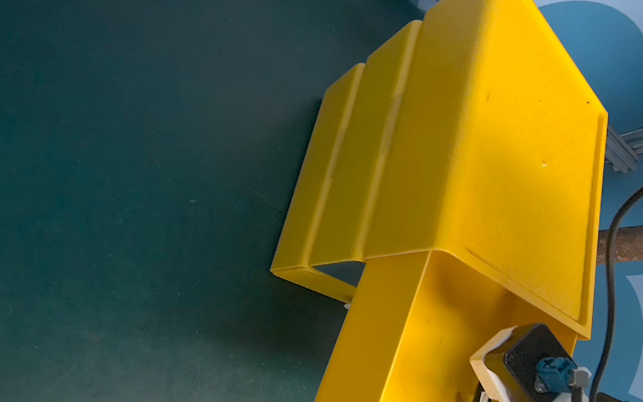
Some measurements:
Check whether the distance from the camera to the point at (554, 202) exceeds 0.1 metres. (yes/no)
Yes
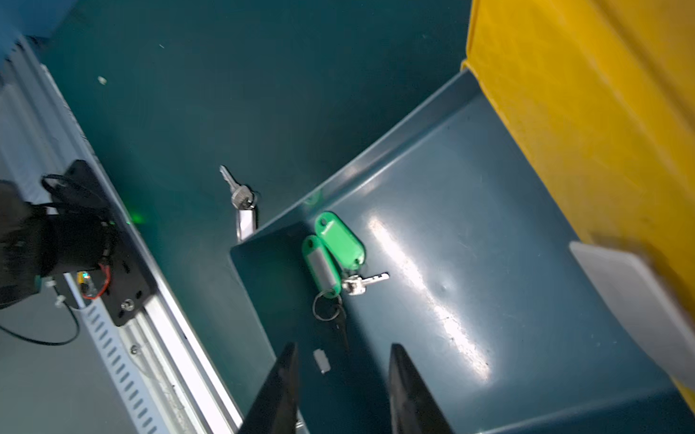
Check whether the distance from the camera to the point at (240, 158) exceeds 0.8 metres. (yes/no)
No
